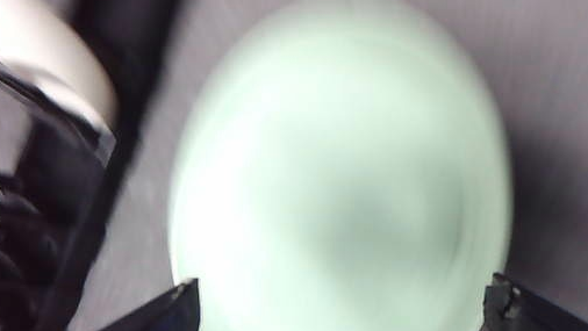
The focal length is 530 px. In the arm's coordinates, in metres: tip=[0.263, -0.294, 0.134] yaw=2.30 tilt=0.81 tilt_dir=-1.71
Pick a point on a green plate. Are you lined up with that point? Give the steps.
Green plate: pixel (342, 198)
Going straight down, the gripper lands at: (506, 299)
Offset right in the image: about -0.081 m
Offset up in the image: about 0.055 m
Image right, in the arm's axes = (cos(yaw), sin(yaw)) = (cos(2.30), sin(2.30)) = (-0.666, 0.746)
Image up, in the arm's axes = (-sin(yaw), cos(yaw)) = (-0.746, -0.666)
Move = offset right * image right + offset up * image up = -0.081 * (-0.666, 0.746) + 0.055 * (-0.746, -0.666) = (0.013, -0.097) m
New position = tip + move = (0.263, -0.294) + (0.013, -0.097) = (0.276, -0.391) m
Length of the move = sqrt(0.013^2 + (-0.097)^2) = 0.098 m
Lined up (within 0.02 m)? 0.098 >= 0.02, so no
